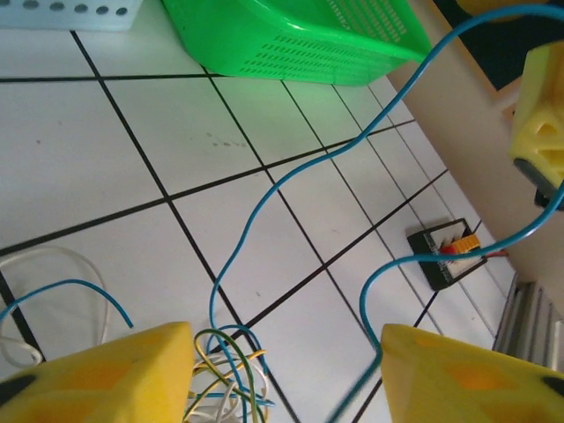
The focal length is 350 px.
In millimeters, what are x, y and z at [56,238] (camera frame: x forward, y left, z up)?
(184, 119, -13)

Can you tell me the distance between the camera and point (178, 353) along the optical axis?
7.5 centimetres

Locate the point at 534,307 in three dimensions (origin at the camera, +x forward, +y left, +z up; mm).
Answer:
(544, -401, -148)

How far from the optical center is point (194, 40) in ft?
0.959

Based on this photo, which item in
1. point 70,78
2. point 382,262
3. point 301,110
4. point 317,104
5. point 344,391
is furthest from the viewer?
point 317,104

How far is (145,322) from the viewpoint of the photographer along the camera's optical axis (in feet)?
0.631

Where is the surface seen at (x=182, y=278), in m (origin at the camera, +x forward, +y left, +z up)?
(0.217, 0.061, -0.040)

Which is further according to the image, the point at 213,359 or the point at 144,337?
the point at 213,359

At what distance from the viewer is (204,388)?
196 mm

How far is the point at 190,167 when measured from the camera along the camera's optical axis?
25.8cm

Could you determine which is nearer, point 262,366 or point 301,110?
point 262,366

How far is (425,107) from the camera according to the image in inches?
24.95

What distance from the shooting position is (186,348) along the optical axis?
0.080 m

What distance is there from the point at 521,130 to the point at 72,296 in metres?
0.201

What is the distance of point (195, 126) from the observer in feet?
0.914

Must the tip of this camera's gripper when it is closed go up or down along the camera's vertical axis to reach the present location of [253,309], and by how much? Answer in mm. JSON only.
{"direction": "down", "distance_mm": 31}

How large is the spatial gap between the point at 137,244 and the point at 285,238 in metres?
0.117

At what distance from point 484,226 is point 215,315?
51.7 cm

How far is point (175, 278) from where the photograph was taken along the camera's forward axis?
21.4cm

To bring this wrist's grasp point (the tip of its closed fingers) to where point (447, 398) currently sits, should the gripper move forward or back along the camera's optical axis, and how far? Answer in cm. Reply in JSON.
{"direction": "back", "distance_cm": 3.6}

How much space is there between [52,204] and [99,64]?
0.118 meters

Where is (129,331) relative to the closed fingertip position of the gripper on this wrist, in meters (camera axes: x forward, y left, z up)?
(0.092, 0.082, -0.029)

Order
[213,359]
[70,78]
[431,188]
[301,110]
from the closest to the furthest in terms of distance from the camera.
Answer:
[213,359], [70,78], [301,110], [431,188]

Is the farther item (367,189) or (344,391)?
(367,189)

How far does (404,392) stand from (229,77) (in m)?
0.318

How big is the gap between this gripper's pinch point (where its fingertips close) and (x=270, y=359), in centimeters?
14.9

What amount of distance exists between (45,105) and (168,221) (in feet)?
0.334
